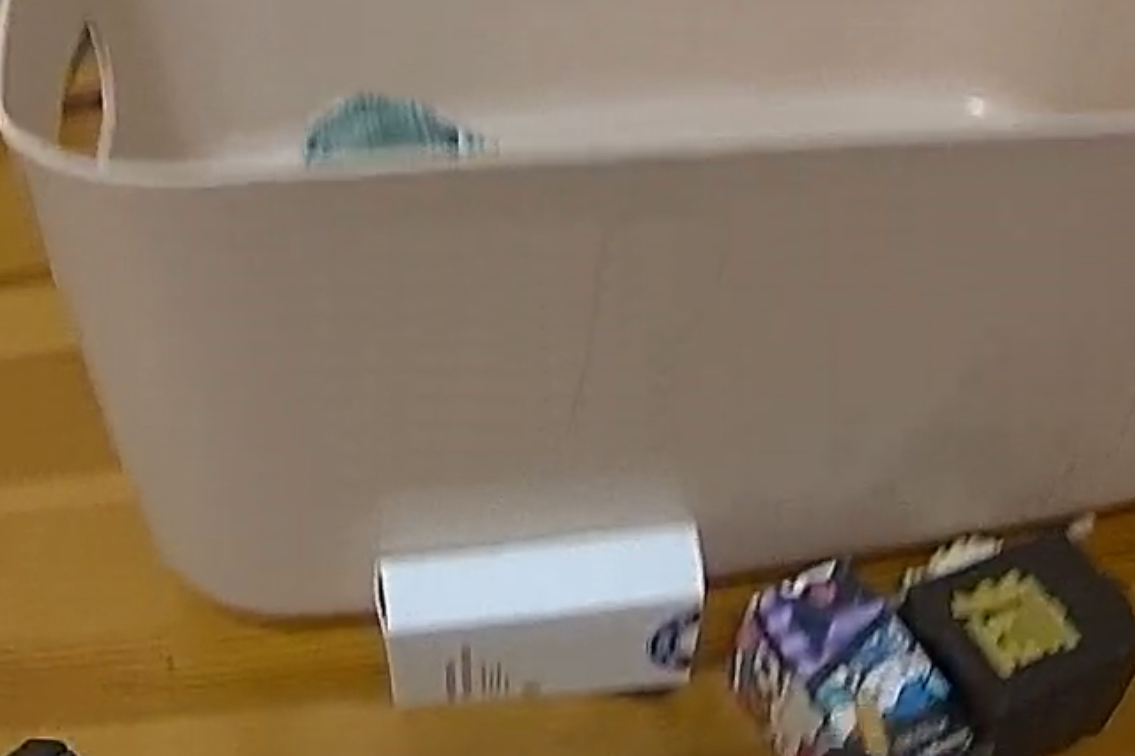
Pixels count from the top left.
If this photo were printed on thin paper and viewed from the back against a light, which side would the black box at (1031, 648) be on, right or left? Answer: left
Sweeping your eyes across from the left edge, would the colourful cube at (845, 684) be seen before or after the midpoint? Answer: after
Could the gripper sweep through the whole left half of the photo and hit the part of the black box at (1031, 648)? Answer: no
Compared with panning left, does panning the camera right carry more or less chance of the colourful cube at (845, 684) blocking the middle of the view? Answer: more
